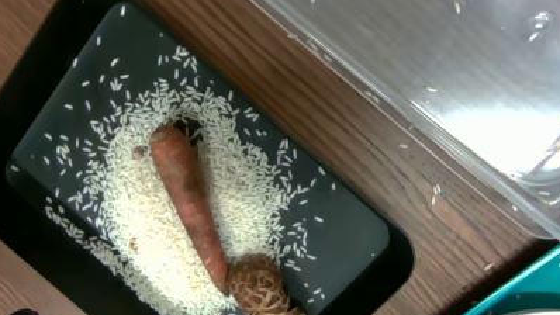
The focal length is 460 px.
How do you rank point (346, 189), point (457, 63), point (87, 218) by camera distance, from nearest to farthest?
point (457, 63) → point (346, 189) → point (87, 218)

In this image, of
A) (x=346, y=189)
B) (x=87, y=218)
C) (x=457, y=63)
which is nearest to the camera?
(x=457, y=63)

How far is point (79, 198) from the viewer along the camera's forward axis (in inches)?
13.09

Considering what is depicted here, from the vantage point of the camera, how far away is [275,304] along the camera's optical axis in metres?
0.30

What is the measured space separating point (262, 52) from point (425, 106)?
0.11 metres

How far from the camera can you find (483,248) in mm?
306

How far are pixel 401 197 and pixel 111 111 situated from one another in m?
0.21

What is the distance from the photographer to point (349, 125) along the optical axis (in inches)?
11.93

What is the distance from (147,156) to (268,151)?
0.281ft

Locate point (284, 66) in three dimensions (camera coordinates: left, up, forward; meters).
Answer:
(-0.003, 0.059, 0.301)

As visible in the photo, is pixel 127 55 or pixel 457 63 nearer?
pixel 457 63

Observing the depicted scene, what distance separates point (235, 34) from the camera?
0.990 feet

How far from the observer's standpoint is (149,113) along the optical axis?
1.032 feet

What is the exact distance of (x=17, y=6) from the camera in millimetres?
315

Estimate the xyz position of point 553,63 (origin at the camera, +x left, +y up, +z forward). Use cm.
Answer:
(-16.4, 5.6, 28.0)

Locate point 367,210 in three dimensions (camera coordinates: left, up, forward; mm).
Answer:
(-59, -36, 310)

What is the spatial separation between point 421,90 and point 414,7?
0.05m

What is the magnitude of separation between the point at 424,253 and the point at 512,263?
5.8 centimetres

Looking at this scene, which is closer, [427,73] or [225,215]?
[427,73]

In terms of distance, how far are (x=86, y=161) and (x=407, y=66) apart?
0.755 feet

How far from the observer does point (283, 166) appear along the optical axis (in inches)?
12.24

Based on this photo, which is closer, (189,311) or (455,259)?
(455,259)

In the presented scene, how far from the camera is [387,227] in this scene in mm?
310
